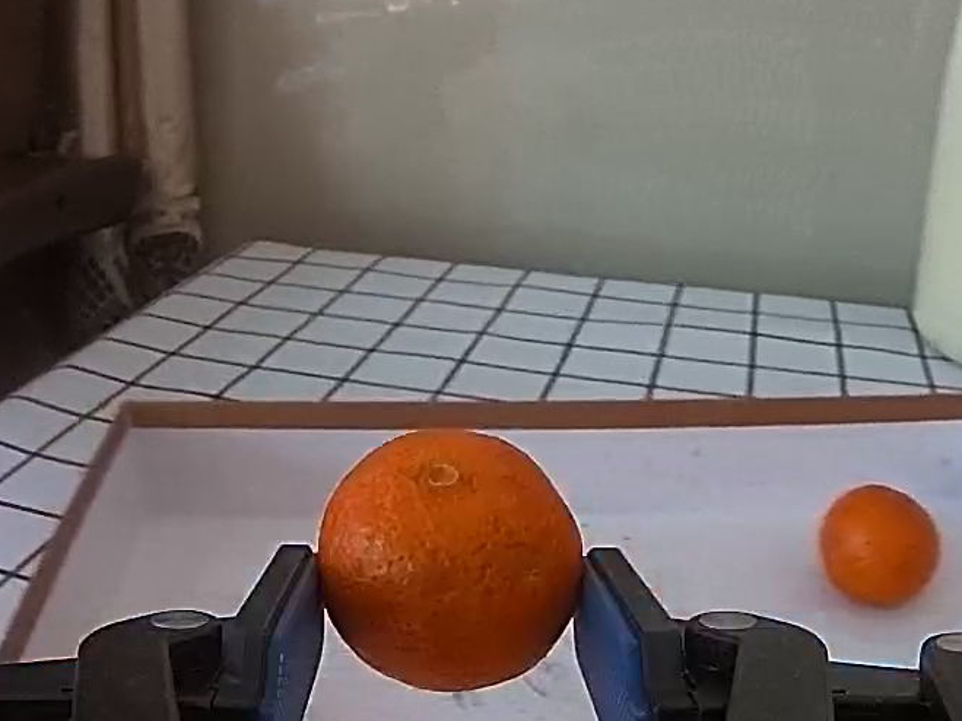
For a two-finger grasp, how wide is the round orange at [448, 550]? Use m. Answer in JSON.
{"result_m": 0.035}
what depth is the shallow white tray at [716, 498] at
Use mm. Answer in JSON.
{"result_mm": 390}
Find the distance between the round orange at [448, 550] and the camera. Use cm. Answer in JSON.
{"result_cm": 13.4}
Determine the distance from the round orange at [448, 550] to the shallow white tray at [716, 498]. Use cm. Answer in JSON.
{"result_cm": 27.6}
